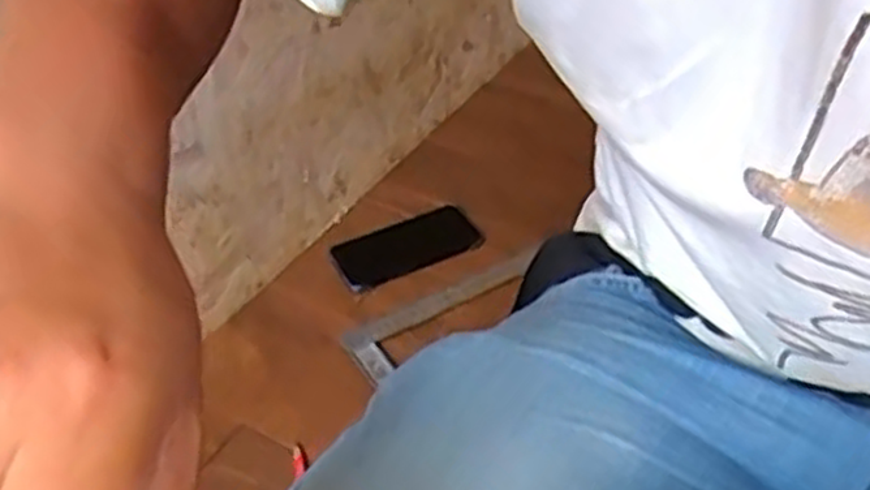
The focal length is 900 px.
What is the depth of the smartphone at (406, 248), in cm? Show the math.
Edges: (339, 273), (472, 222)
Real size across the view ≈ 15.6 cm
Size in the image = √((472 − 339)² + (273 − 222)²) = 142 px
Depth = focal length × real size / size in the image = 900 × 15.6 / 142 = 98.9 cm
